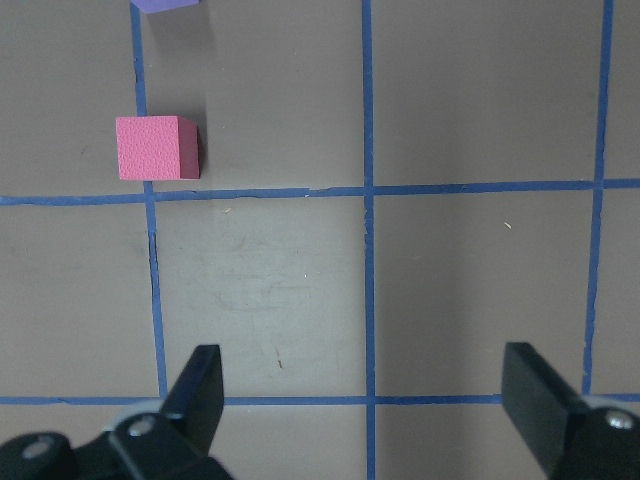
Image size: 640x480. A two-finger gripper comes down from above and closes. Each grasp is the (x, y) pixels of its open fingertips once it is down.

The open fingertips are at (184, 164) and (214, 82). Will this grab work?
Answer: No

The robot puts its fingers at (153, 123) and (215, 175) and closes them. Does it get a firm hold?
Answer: No

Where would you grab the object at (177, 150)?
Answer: [[159, 187], [162, 111]]

